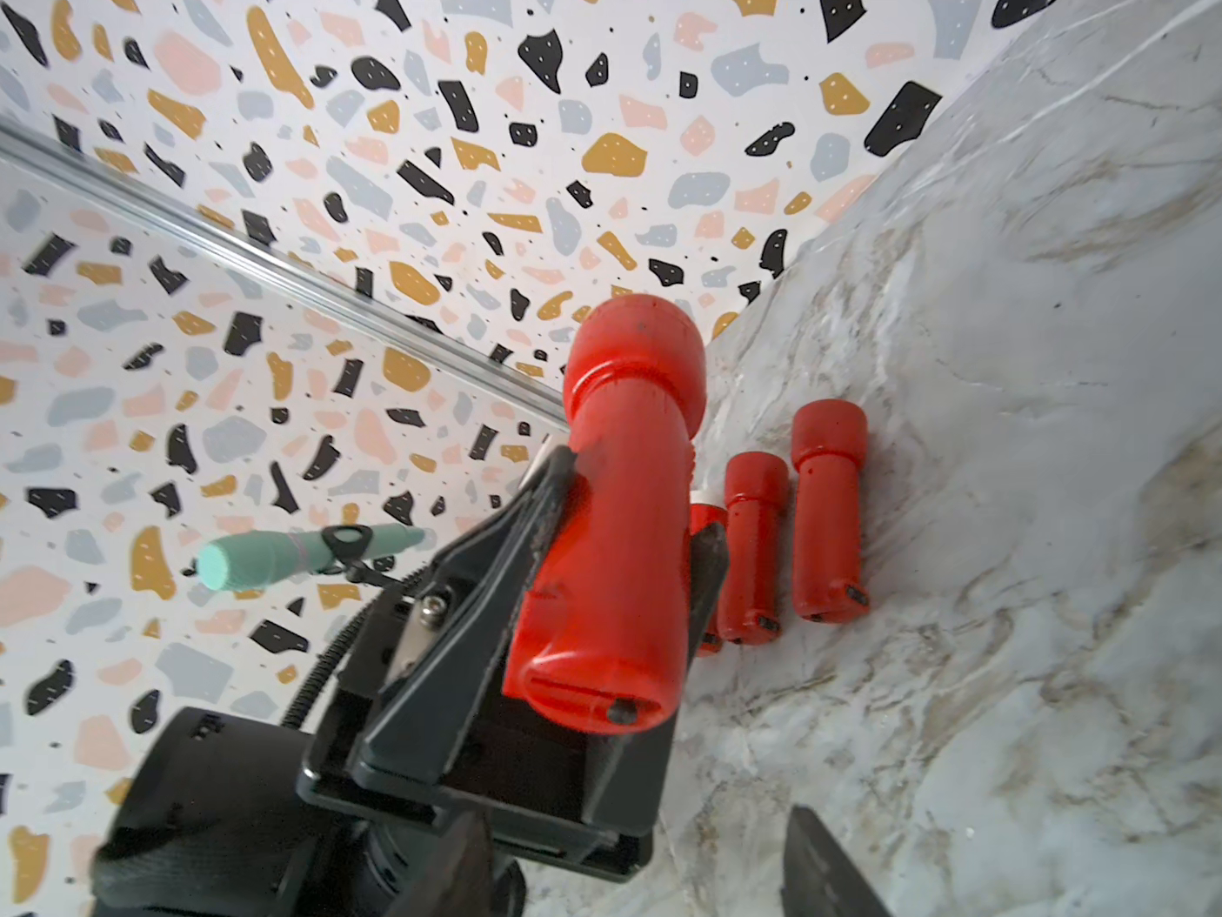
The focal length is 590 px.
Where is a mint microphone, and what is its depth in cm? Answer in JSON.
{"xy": [291, 558], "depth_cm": 49.7}
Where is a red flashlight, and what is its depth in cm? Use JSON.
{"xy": [626, 412], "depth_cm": 15.4}
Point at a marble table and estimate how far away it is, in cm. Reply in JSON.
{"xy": [1121, 441], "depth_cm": 23.1}
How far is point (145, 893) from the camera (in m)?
0.18
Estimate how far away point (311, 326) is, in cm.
75.8
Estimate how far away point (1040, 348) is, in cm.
27.8
